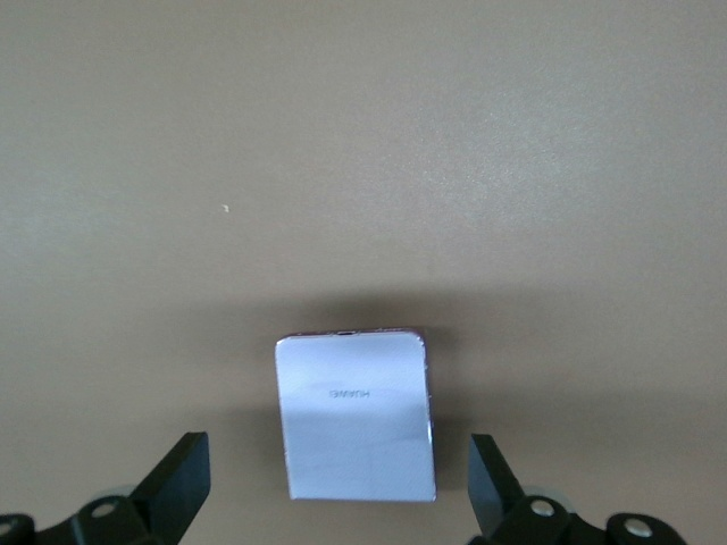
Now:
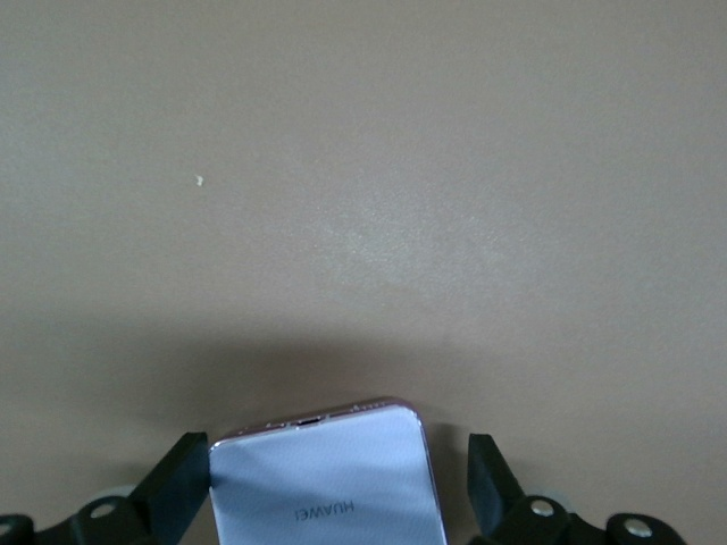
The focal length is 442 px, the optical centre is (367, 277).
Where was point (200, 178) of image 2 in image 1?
[226, 206]
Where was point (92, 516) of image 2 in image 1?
on the gripper
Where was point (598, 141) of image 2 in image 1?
[512, 76]
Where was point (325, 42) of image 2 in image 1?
[279, 76]
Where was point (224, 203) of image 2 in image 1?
[247, 218]
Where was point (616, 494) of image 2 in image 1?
[595, 351]
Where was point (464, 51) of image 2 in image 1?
[383, 43]
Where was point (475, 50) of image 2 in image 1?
[392, 38]
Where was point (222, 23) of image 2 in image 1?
[205, 89]
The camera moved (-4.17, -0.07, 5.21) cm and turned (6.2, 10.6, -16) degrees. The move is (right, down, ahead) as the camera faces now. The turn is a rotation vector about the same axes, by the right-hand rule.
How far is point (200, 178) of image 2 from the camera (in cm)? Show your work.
In image 1: (226, 206)
Lens distortion: small
Corrected for the turn = (226, 206) rotated by (-6.2, -10.6, 16) degrees = (154, 201)
Shift in x = 154 − 200 = -46 px
Pixels from centre = 154 − 367 = -213 px
Depth = (focal length × move right − pixels from centre × move ahead) ÷ shift = (442 × (-4.17) − (-213) × 5.21) ÷ (-46) = (-1843.14 − (-1109.73)) ÷ (-46) = -733.41 ÷ (-46) = 15.9 cm
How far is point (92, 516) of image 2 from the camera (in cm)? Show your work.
In image 1: it moves with the camera, so can't triangulate
Estimated depth ≈ 10.2 cm
